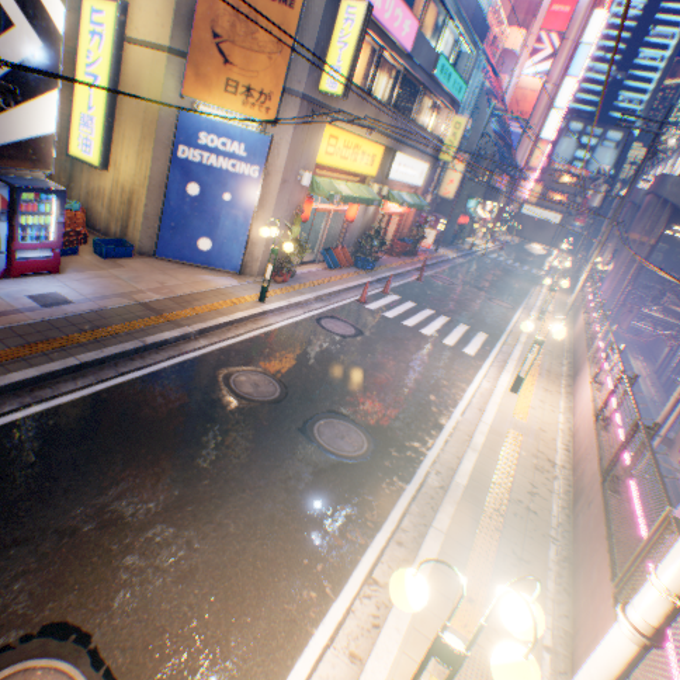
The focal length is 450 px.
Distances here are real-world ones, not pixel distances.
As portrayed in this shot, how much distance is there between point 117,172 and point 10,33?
200 inches

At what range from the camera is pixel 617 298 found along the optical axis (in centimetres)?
2900

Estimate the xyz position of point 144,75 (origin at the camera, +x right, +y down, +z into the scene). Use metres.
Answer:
(-5.47, -7.38, 11.77)

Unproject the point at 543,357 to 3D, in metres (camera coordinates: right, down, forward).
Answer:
(7.18, 0.57, 16.55)

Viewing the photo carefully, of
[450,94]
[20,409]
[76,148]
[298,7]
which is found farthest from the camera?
[450,94]

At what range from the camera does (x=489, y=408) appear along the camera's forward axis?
37.0 feet

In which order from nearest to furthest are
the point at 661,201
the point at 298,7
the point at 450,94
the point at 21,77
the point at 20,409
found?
1. the point at 20,409
2. the point at 21,77
3. the point at 298,7
4. the point at 450,94
5. the point at 661,201

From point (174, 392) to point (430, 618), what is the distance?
211 inches

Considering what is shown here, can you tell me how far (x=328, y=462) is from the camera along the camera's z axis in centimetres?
778

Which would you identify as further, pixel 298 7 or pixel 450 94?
pixel 450 94

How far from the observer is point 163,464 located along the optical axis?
6529 mm

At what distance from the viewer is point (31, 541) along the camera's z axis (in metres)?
4.91

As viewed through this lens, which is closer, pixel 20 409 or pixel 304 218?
pixel 20 409

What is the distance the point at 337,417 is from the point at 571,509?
4.42m

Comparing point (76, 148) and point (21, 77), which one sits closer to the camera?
point (21, 77)

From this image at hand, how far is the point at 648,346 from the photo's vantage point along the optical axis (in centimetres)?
5331

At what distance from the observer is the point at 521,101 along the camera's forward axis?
2029 inches

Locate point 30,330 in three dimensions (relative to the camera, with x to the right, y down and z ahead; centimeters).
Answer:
(-577, -18, 803)

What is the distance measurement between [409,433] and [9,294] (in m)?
8.81

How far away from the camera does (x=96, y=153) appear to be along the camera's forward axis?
42.1 feet

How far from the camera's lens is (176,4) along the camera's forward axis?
10.8 meters

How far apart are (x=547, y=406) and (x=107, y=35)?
51.7 feet

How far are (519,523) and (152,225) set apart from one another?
12043 millimetres
